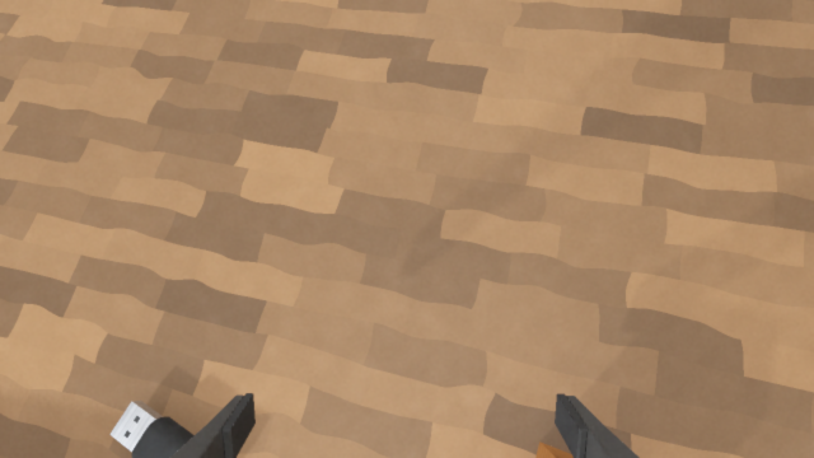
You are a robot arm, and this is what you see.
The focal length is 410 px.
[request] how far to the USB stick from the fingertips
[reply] 8.7 centimeters.
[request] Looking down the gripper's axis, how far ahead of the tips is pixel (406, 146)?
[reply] 6.5 centimeters.
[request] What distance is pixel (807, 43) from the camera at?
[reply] 15.9 centimeters.
